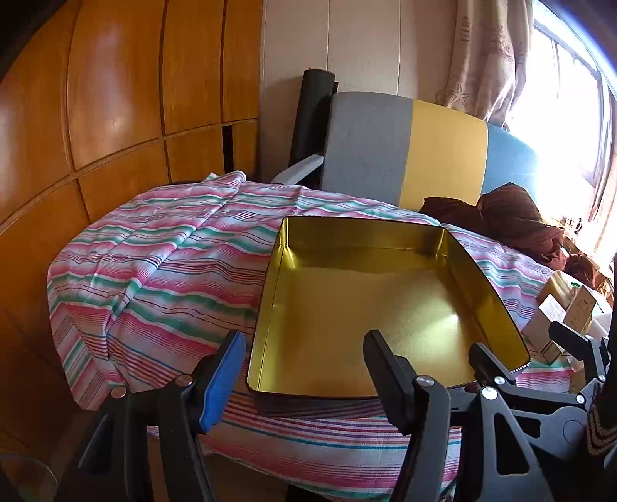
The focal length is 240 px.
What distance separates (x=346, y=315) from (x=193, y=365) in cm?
17.8

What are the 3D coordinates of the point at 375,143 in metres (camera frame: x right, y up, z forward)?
(0.316, 0.556, 0.905)

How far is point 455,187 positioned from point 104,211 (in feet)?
4.413

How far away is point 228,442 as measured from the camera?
0.155 metres

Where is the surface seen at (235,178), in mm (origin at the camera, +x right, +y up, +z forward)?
(-186, 251, 599)

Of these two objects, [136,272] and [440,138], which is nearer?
[136,272]

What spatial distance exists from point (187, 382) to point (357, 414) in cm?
14.8

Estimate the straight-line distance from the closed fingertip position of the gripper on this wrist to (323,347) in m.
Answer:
0.116

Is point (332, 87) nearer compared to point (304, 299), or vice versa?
point (304, 299)

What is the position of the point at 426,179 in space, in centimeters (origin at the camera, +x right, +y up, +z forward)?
(54.0, 39.7, 88.3)

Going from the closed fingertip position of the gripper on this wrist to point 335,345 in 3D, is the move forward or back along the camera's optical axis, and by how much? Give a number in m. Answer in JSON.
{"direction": "forward", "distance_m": 0.106}

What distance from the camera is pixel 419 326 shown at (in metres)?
0.253

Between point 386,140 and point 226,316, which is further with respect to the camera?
point 386,140

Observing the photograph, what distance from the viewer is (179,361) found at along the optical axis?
0.684ft

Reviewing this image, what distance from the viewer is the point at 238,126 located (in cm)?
107.1

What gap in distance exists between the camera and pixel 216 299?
27.8 centimetres

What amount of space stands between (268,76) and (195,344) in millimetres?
1496

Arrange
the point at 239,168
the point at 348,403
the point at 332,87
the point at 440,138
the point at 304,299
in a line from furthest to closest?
1. the point at 239,168
2. the point at 332,87
3. the point at 440,138
4. the point at 304,299
5. the point at 348,403

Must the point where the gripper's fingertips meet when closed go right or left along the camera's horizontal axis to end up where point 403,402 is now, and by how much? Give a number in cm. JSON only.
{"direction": "right", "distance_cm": 3.4}

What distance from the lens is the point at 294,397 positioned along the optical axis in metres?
0.142

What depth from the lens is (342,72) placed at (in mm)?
939

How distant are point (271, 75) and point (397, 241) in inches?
53.19

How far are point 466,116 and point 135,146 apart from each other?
1344 millimetres

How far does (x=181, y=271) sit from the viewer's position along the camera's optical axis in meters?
0.320

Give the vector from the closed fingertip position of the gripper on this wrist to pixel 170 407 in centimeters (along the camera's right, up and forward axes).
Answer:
(-4.2, -0.9, -7.3)

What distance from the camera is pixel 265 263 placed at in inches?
13.49

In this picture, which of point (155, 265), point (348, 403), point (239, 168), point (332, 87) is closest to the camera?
point (348, 403)
